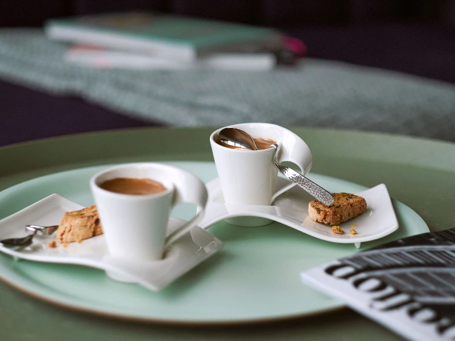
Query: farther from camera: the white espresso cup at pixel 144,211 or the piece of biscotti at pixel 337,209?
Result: I'd go with the piece of biscotti.
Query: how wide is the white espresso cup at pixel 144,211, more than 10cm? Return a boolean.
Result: false
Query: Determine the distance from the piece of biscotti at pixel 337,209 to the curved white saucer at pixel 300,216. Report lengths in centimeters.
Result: Roughly 3.3cm.
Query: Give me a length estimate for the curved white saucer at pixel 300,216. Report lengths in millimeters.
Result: close to 161mm
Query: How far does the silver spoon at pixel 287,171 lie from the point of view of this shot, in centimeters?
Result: Depth: 69.8cm.
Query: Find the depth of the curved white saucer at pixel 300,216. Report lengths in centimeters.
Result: Around 69.4cm.
